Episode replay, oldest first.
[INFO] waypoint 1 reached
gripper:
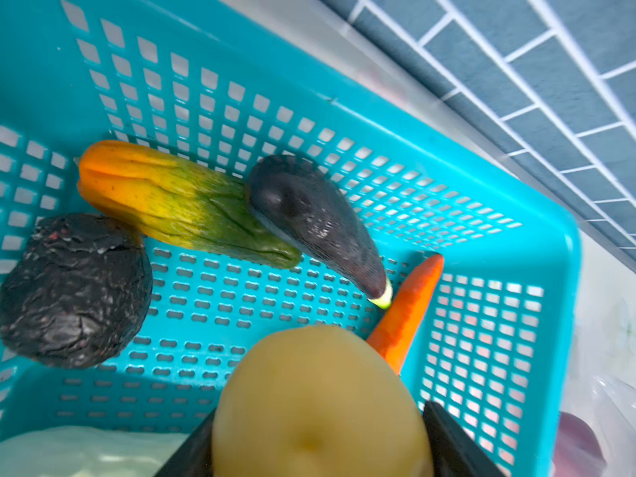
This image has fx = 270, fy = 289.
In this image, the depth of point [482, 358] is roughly 8.3in.
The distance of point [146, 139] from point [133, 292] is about 3.1in.
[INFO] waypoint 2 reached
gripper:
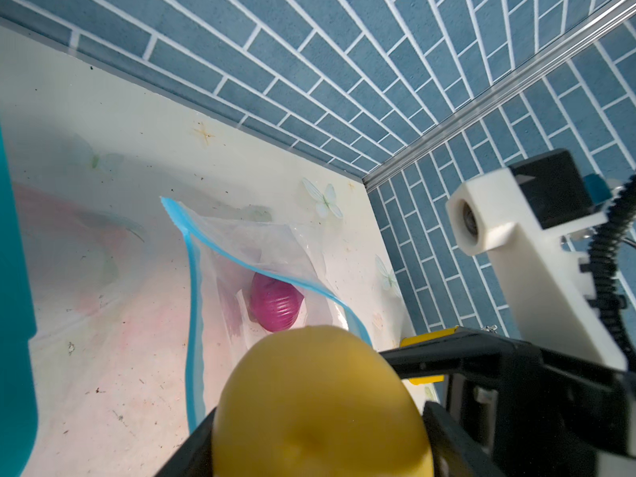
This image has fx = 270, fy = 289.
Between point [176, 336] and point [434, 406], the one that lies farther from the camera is point [176, 336].
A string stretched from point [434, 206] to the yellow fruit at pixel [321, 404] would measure 27.7in.
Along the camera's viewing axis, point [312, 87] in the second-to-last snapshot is 4.4in out.
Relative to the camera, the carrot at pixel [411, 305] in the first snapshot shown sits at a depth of 8.8in.
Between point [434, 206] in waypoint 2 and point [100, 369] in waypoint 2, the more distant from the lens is point [434, 206] in waypoint 2.
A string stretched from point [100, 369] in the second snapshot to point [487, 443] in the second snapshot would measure 10.4in.
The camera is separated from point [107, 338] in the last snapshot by 8.7in.
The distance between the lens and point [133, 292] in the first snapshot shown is 5.4in.
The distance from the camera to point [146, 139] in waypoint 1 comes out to 6.1in.
